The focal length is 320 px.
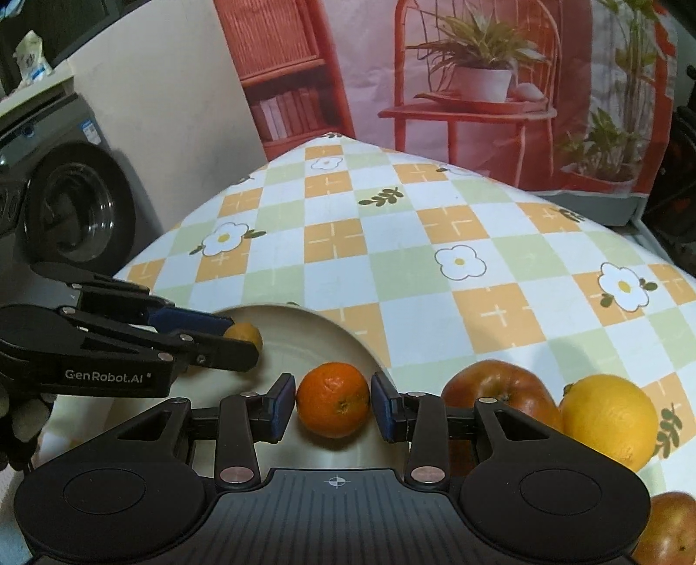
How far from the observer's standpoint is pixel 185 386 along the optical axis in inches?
8.16

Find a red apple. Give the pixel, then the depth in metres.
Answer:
(496, 385), 0.123 metres

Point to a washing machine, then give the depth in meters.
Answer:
(74,209), 0.865 meters

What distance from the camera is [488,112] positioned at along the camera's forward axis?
593 mm

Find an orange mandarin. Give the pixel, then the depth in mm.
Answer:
[334,398], 140 mm

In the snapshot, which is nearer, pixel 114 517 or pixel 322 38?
pixel 114 517

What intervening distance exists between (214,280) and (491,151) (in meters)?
0.719

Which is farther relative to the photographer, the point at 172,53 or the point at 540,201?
the point at 172,53

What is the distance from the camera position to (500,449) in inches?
2.37

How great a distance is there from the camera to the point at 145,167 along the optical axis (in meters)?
0.991

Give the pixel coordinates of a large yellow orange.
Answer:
(609, 417)

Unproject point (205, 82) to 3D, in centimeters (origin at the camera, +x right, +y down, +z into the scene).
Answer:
(-39.5, -68.7, 77.9)

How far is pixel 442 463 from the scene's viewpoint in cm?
6.1

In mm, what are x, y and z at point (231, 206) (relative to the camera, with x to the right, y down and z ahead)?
(-127, -122, 380)

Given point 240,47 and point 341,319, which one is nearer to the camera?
point 341,319

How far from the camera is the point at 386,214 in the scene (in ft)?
1.008

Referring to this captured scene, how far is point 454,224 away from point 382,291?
0.342 feet

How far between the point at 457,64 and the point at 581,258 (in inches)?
21.93

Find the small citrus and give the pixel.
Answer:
(248,333)

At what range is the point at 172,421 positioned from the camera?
0.077m

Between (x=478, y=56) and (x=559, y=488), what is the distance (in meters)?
0.771

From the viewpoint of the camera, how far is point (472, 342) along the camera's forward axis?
0.655 feet
